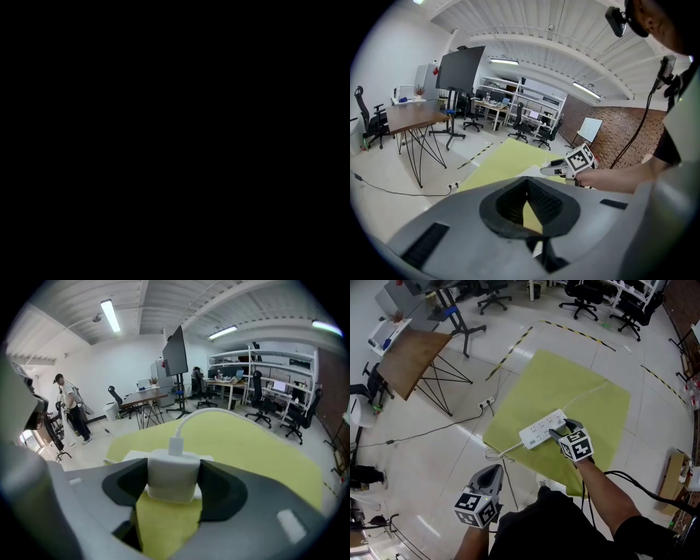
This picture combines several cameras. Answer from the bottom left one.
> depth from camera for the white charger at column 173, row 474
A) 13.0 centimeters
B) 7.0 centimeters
B
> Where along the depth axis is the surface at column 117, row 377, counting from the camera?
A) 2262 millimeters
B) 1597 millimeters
A
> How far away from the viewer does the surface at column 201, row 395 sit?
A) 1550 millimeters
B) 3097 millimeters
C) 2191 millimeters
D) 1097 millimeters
C
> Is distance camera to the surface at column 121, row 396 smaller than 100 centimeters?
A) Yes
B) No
B
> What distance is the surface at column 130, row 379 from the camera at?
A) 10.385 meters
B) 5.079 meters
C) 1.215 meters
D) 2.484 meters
D
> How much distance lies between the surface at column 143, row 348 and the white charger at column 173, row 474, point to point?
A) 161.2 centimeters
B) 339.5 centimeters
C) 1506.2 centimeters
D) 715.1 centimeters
B
